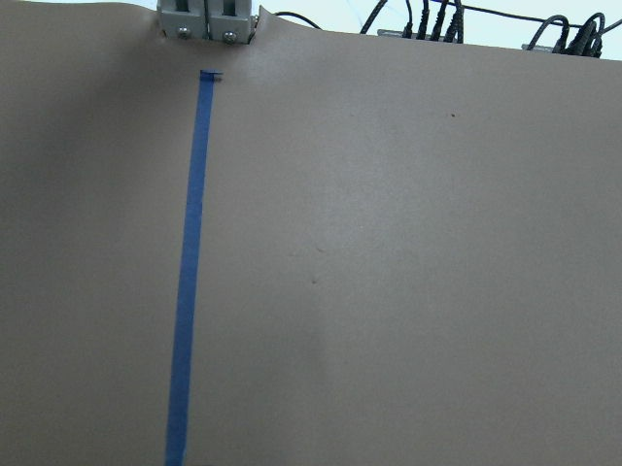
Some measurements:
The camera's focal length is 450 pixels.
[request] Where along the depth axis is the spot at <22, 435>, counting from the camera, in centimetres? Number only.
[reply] 21.4
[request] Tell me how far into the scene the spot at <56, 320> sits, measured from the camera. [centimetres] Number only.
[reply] 23.9
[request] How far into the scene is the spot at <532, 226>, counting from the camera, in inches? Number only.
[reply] 12.4
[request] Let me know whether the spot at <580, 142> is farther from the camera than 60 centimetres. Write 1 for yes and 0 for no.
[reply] 0
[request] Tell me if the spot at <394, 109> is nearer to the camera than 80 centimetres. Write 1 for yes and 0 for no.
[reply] 1
